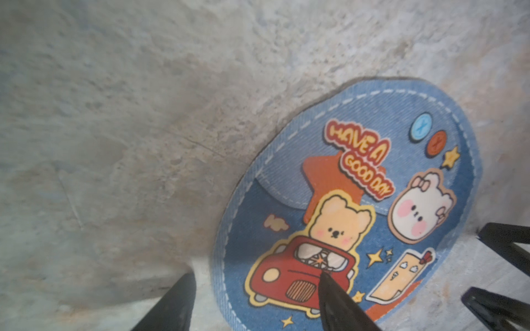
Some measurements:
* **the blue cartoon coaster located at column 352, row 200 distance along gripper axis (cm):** 2.2
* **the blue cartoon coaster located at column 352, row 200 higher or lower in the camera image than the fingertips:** higher
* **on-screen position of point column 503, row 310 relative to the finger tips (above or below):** below
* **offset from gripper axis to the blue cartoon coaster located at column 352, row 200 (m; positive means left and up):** [-0.051, 0.028]
